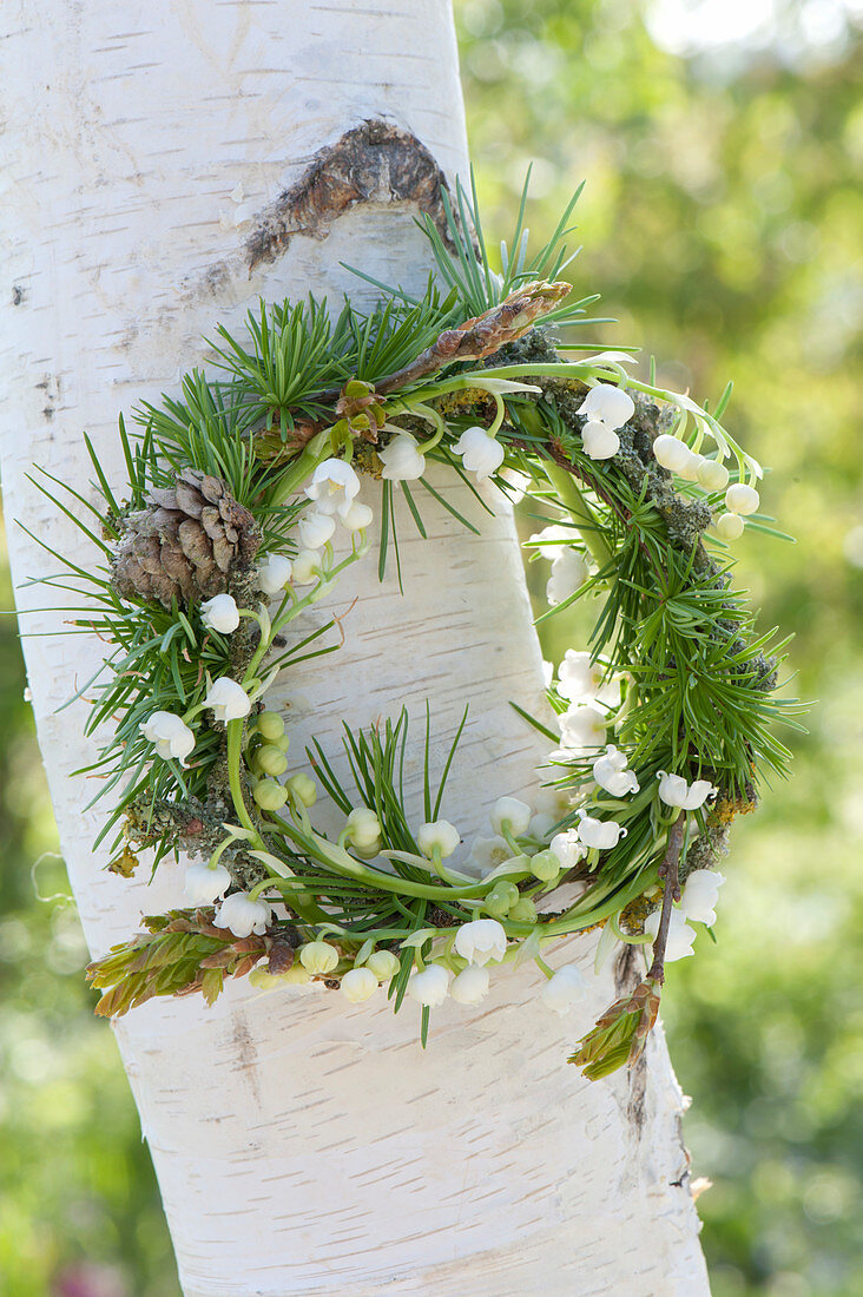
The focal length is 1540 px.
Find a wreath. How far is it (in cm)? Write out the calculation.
Position in the image: (277, 558)
Edge pixels: (394, 1006), (459, 195)
Apparent size = sqrt((459 - 394)^2 + (1006 - 195)^2) = 814 px
True size ≈ 15.9 cm
Depth = focal length * true size / apparent size = 1540 * 15.9 / 814 = 30.1 cm
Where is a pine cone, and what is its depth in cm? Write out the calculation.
Position in the image: (184, 542)
Edge pixels: (114, 586), (243, 506)
Apparent size = sqrt((243 - 114)^2 + (586 - 506)^2) = 152 px
True size ≈ 2.7 cm
Depth = focal length * true size / apparent size = 1540 * 2.7 / 152 = 27.4 cm
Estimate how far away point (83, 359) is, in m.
0.308
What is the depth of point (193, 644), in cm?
28.0
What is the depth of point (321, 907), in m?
0.305
